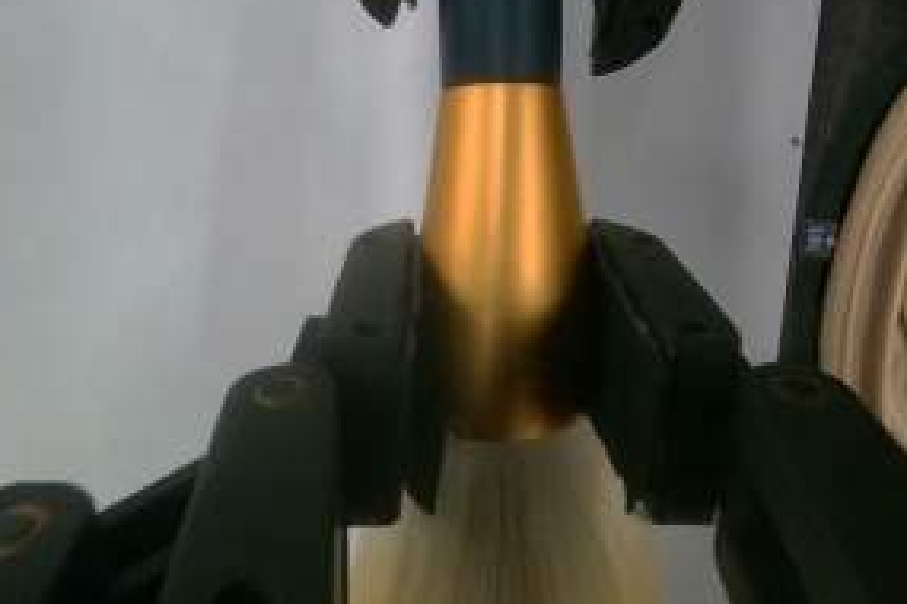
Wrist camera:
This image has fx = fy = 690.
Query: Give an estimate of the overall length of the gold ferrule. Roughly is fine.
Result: about 4 cm
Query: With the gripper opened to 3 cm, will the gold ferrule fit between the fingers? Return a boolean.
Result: true
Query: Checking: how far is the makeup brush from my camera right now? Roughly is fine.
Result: about 8 cm
